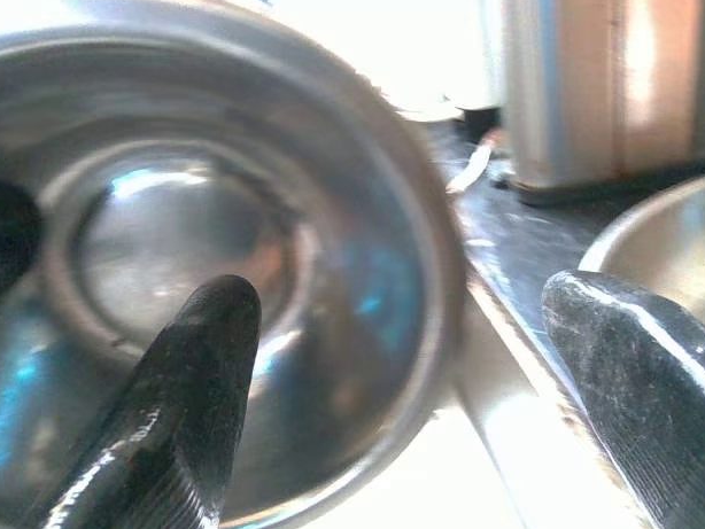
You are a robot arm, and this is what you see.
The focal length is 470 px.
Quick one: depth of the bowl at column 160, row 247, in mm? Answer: It's about 123 mm away.
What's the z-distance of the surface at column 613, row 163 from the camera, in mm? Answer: Close to 250 mm.
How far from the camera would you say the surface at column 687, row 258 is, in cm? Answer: It's roughly 17.9 cm from the lens.
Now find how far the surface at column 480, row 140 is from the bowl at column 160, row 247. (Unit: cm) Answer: 31.6 cm or so.
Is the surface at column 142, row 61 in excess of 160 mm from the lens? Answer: no
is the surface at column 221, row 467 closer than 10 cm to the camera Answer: yes
